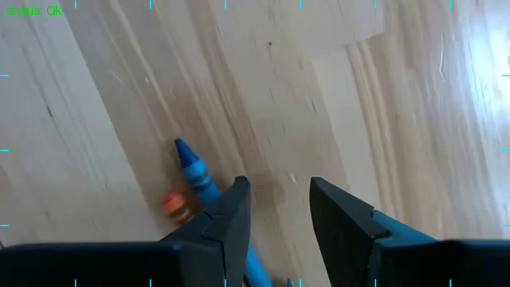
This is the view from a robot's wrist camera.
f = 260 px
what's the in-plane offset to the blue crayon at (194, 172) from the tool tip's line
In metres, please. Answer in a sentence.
Slide 0.038 meters to the left and 0.007 meters up.
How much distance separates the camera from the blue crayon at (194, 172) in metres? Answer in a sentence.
The camera is 0.106 meters from the blue crayon at (194, 172).
